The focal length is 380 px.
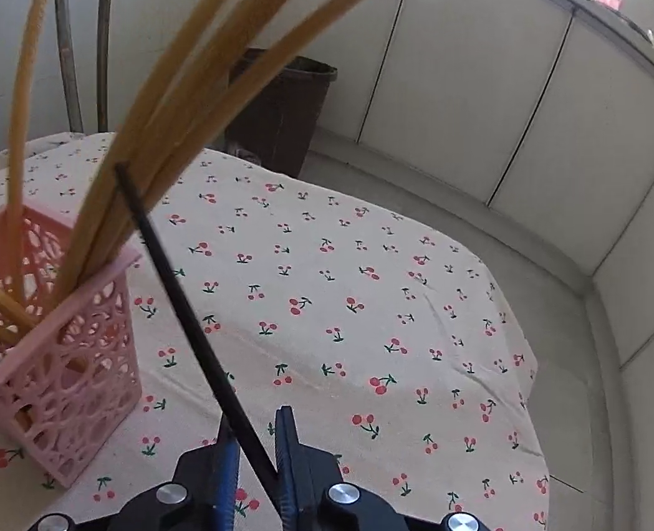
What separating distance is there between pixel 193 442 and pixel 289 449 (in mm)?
109

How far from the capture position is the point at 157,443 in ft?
0.535

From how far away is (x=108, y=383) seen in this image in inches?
5.47

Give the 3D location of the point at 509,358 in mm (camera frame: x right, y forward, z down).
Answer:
(150, 280, 67)

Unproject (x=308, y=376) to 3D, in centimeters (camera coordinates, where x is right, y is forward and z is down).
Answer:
(-1.0, 21.6, 6.4)

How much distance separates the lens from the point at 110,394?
145 millimetres

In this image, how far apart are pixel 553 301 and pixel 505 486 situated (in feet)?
3.051

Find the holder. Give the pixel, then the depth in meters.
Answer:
[64, 363], 0.103 meters

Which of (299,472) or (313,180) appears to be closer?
(299,472)

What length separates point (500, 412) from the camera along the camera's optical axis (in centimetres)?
24.2

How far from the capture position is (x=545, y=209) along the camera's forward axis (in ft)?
3.164

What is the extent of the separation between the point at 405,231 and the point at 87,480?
0.336 m

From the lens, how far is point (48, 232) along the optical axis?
12.7 centimetres

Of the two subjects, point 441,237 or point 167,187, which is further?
point 441,237

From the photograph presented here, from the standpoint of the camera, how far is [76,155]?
0.350m

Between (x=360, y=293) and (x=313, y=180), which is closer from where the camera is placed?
(x=360, y=293)

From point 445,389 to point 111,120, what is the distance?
76.6 cm

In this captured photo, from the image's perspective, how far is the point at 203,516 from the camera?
6.2cm
